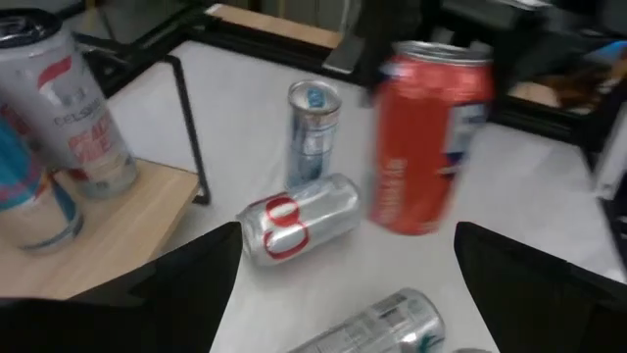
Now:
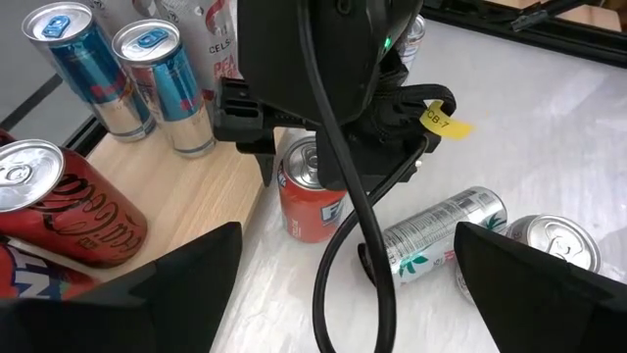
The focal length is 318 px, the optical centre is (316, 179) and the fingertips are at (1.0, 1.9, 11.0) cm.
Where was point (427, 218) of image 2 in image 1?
[340, 339]
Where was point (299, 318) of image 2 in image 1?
out of view
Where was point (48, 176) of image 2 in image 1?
out of view
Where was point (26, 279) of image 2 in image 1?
out of view
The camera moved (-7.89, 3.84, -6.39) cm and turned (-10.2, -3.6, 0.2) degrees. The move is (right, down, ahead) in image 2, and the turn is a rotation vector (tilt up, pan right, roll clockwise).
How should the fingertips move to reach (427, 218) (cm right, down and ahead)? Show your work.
In image 1: (340, 339)
Lens distortion: small
Without the rotation = (340, 339) rotated by (10.2, 3.6, -0.2) degrees = (358, 274)
Parallax in x = 358 − 427 = -69 px
Pixels from centre = 358 − 316 = 42 px
Depth = (focal length × move right − pixels from centre × move ahead) ÷ parallax = (318 × (-7.89) − 42 × (-6.39)) ÷ (-69) = (-2509.02 − (-268.38)) ÷ (-69) = -2240.64 ÷ (-69) = 32.5 cm
Right of the camera = (x − centre x) × depth ÷ focal length = (427 − 316) × 32.5 ÷ 318 = 11.3 cm
Down from the camera = (y − centre y) × depth ÷ focal length = (218 − 179) × 32.5 ÷ 318 = 4.0 cm
From the fingertips = (right, down, depth) − fingertips = (11.3, 4.0, 32.5) − (1.0, 1.9, 11.0) = (10.3, 2.1, 21.5) cm
If I closed now, would that point be between the fingertips? no
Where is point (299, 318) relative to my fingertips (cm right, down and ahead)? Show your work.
In image 1: out of view, so can't triangulate
Estimated depth ≈ 32.1 cm
Right of the camera = (x − centre x) × depth ÷ focal length = (299 − 316) × 32.1 ÷ 318 = -1.7 cm
Down from the camera = (y − centre y) × depth ÷ focal length = (318 − 179) × 32.1 ÷ 318 = 14.0 cm
From the fingertips = (right, down, depth) − fingertips = (-1.7, 14.0, 32.1) − (1.0, 1.9, 11.0) = (-2.7, 12.1, 21.1) cm
If I closed now, would that point be between the fingertips? no
